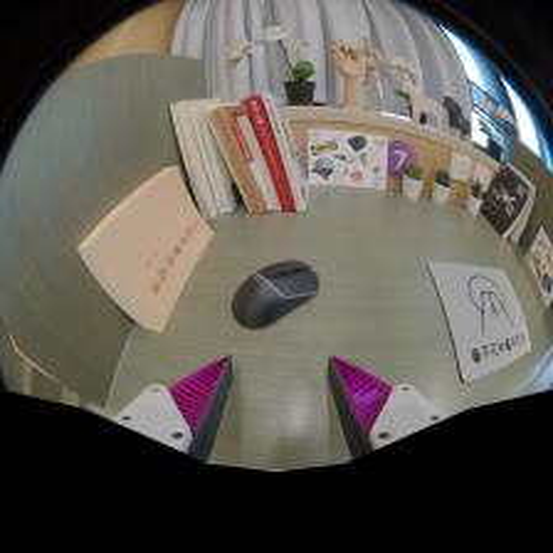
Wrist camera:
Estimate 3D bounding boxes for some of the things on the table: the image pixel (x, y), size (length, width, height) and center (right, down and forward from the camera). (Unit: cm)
1. black computer mouse: [277, 290]; [10.3, 5.0, 3.8]; [0.0, 2.1, 25.0] cm

